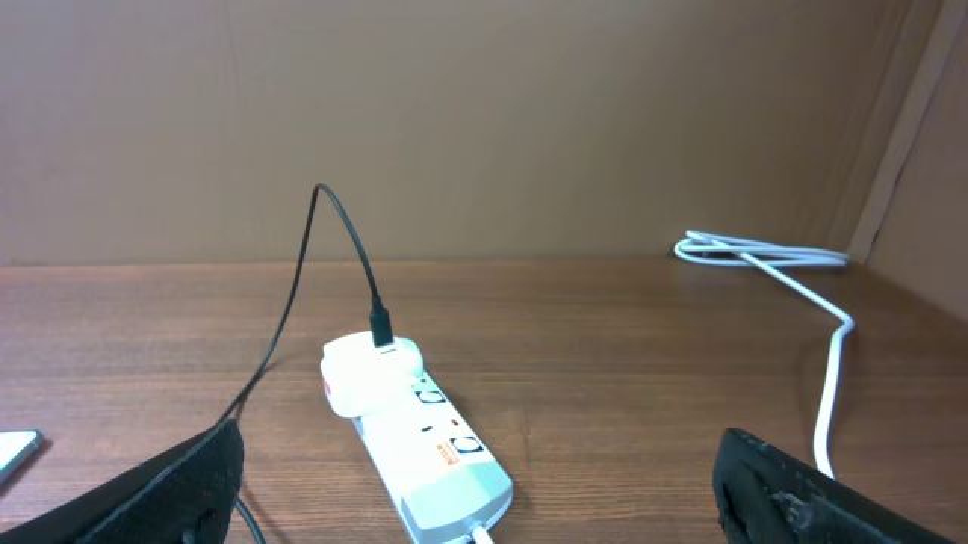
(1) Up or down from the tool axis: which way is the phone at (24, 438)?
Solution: down
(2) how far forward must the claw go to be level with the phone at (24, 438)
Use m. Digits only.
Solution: 0.186
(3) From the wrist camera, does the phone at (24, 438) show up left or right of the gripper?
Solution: left
